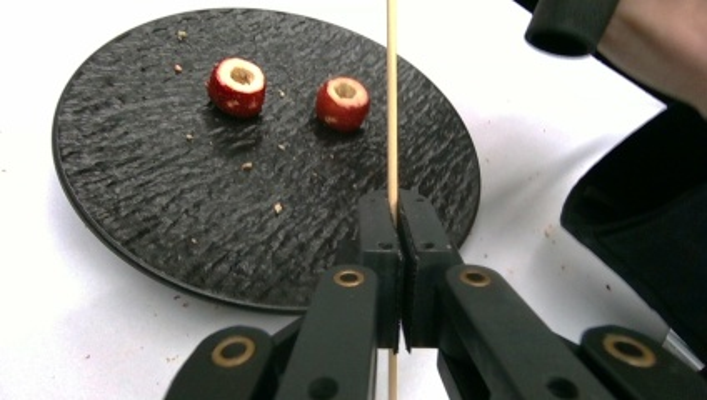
To tow the round black plate at pixel column 154, row 152 toward the nearer side edge of the picture, do you pull it right?
A. no B. yes
Answer:
A
Taking min over x of the image's centre point and the round black plate at pixel column 154, row 152, which would be picked, the centre or the object?
A. the centre B. the object
Answer:
B
